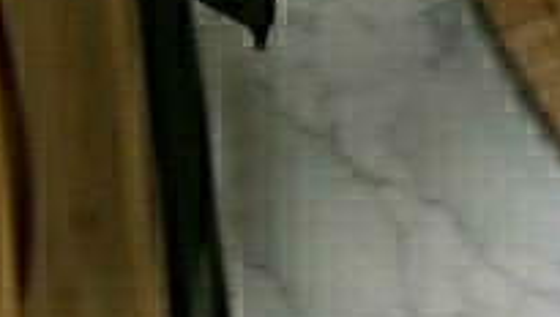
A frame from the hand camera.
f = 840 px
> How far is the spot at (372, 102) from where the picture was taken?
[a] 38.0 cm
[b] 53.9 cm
[a] 38.0 cm
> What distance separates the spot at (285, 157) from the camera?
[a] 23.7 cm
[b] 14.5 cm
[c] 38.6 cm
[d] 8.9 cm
[c] 38.6 cm
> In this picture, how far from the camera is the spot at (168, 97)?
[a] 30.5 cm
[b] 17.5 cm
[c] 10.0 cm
[a] 30.5 cm
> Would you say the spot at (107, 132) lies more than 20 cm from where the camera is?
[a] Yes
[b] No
[a] Yes
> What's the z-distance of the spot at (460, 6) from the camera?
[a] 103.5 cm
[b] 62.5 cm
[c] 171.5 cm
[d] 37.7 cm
[d] 37.7 cm
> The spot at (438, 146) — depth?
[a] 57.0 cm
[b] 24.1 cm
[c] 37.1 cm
[c] 37.1 cm
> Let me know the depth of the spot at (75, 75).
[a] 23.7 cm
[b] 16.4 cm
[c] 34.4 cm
[c] 34.4 cm
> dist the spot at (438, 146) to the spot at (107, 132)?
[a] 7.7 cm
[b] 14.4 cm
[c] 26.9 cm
[b] 14.4 cm
